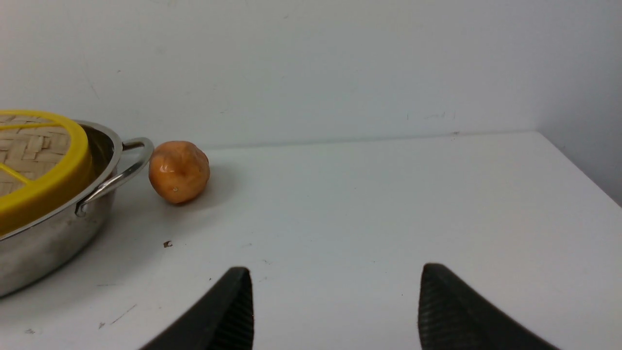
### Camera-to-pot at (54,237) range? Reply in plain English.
The range from the camera to the pot at (54,237) is 14.0 inches.

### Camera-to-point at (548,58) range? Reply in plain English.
The range from the camera to the point at (548,58) is 21.7 inches.

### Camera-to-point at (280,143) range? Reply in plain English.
The range from the camera to the point at (280,143) is 24.1 inches.

